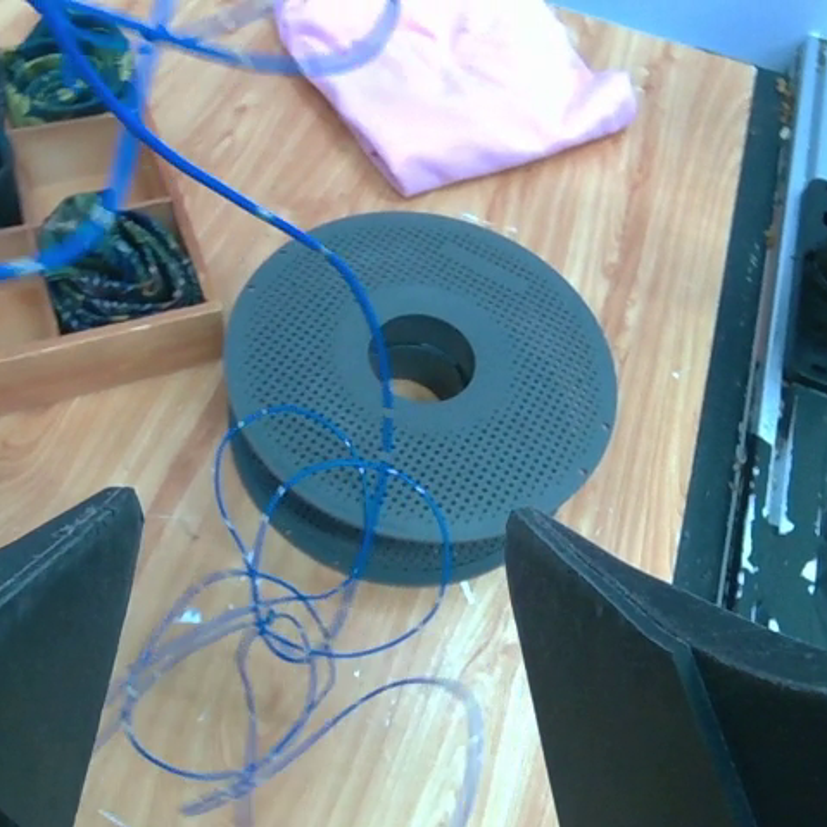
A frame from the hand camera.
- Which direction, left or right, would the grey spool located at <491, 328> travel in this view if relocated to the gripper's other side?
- left
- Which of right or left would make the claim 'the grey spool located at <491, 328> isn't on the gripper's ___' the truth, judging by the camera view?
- left
